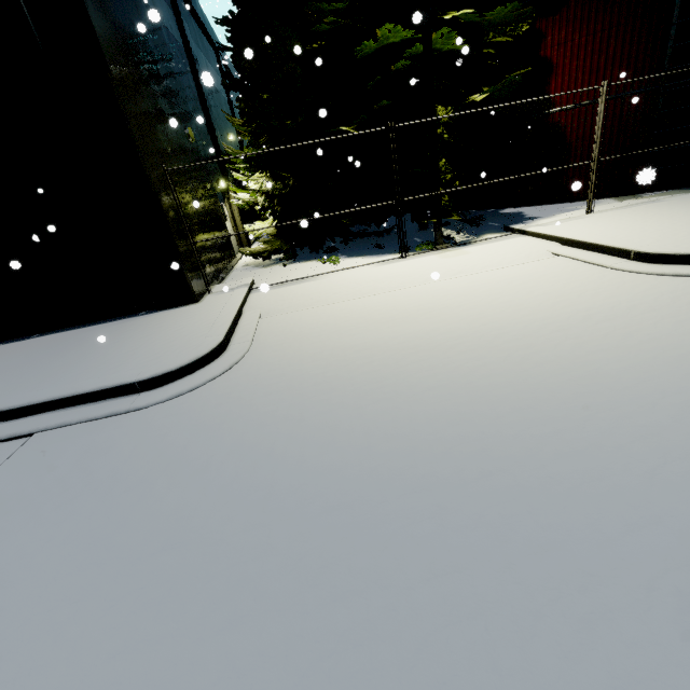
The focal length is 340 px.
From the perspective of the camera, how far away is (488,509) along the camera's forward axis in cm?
247

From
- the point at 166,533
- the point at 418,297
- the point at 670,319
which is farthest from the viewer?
the point at 418,297

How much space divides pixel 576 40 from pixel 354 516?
48.8 feet

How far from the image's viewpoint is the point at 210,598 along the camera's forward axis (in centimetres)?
225

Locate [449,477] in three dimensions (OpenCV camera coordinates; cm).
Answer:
(84, 107, 279)

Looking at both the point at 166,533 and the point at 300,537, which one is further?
the point at 166,533

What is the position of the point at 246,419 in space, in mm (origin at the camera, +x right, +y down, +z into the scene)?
(-1142, 867, 3994)

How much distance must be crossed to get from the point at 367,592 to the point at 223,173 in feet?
54.5

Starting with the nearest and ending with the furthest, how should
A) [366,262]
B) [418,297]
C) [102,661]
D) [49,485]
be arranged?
[102,661], [49,485], [418,297], [366,262]

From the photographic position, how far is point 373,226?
1554cm

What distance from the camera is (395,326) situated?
5625 millimetres

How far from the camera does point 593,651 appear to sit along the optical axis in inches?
66.7

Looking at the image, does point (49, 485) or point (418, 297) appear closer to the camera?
point (49, 485)

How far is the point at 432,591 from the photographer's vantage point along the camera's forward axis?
81.0 inches

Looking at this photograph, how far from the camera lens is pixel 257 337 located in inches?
246

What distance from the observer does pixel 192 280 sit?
8.16 metres

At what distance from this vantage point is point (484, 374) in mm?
3969

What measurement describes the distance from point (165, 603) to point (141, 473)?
60.2 inches

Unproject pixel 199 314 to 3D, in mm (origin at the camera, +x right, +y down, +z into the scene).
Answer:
(-3090, -655, 7352)

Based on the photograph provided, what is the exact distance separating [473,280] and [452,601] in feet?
19.7

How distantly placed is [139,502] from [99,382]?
8.74ft

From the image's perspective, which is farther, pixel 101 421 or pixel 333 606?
pixel 101 421

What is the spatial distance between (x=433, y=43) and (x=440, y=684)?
10808 millimetres
